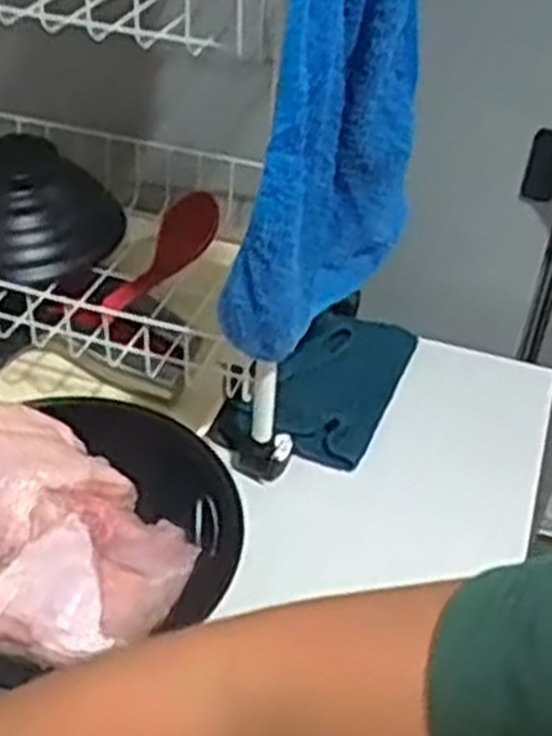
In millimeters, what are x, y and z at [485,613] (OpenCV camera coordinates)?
(56, 65, 276)

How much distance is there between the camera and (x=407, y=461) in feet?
2.89

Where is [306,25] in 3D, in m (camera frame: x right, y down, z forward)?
(0.014, -0.156, 0.458)

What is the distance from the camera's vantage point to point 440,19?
2.875 ft

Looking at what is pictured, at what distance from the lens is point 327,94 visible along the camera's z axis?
503 millimetres

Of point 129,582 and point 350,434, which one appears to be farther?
point 350,434

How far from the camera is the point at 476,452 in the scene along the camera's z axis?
0.85 m

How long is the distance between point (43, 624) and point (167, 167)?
41.9 cm

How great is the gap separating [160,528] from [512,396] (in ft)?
1.13

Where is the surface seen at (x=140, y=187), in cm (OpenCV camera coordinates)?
(-11.1, -14.8, 82.4)

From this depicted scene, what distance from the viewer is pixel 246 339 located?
1.821 ft

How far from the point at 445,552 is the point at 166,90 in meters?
0.48

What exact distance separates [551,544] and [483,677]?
5.026 ft

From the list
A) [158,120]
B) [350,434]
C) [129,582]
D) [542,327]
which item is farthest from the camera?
[542,327]

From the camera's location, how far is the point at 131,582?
20.37 inches

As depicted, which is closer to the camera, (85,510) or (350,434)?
(85,510)

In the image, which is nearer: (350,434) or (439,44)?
(350,434)

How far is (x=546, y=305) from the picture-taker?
0.82 metres

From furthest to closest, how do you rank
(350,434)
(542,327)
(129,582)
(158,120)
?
1. (542,327)
2. (158,120)
3. (350,434)
4. (129,582)

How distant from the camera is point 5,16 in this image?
1.762 feet

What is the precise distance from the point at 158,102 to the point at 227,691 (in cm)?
53.2

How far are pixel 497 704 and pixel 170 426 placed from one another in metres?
0.36

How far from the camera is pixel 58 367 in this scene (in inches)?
28.57
